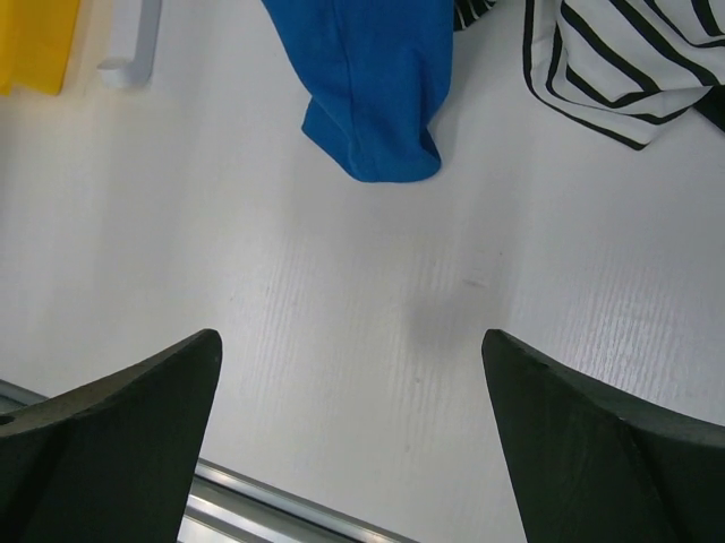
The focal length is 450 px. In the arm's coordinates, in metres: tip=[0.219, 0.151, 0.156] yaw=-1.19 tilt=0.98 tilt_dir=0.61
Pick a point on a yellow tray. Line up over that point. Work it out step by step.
Yellow tray: at (36, 27)
Spot straight below the gripper: (427, 320)
Offset right in the picture ≈ -0.309 m
Offset up in the picture ≈ 0.236 m
Picture right, in the arm's axes = (cos(yaw), sin(yaw)) = (cos(-1.19), sin(-1.19)) = (0.372, -0.928)
Picture up, in the arm's axes = (-sin(yaw), cos(yaw)) = (0.928, 0.372)
Move = offset right × picture right + offset up × picture up = -0.309 × (0.372, -0.928) + 0.236 × (0.928, 0.372) = (0.104, 0.375) m
Goal = tip + move = (0.219, 0.151) + (0.104, 0.375) = (0.323, 0.526) m
Length of the move = √(0.104² + 0.375²) = 0.389 m
Lined up before the move (within 0.02 m)? 0.389 ≥ 0.02, so no
